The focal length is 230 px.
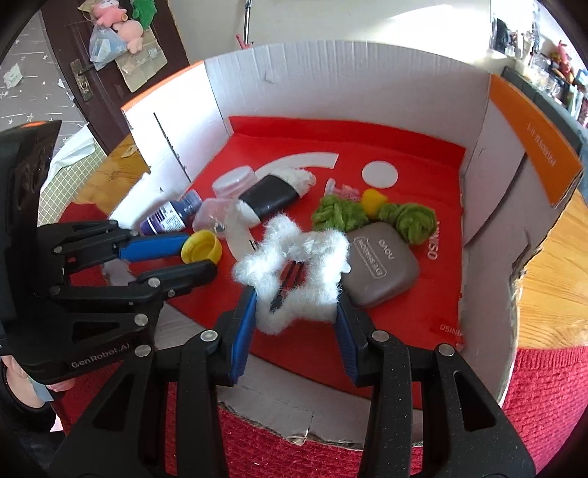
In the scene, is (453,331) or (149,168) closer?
(453,331)

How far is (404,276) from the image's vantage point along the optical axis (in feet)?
0.37

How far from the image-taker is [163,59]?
3.055ft

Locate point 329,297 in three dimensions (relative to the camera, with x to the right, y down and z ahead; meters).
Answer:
(0.017, 0.029, 0.102)

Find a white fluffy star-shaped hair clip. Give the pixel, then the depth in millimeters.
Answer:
(294, 272), 131 millimeters

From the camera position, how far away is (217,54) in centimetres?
103.7

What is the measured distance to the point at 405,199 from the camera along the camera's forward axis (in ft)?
0.54

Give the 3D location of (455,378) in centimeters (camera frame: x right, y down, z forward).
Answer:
(5.4, 4.8, 4.9)

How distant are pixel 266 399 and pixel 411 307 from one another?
0.314 ft

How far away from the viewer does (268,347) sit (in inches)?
4.69

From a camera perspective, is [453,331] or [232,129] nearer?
[453,331]

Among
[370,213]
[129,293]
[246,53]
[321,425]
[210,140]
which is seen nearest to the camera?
[321,425]

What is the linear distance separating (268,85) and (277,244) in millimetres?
171

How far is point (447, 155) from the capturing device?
16.4cm

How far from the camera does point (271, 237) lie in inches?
4.92

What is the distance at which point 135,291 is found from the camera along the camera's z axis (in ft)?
0.31

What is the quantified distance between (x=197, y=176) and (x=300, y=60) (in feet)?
0.54

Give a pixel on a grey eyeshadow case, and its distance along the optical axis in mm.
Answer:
(382, 268), 117 mm

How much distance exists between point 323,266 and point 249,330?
48mm
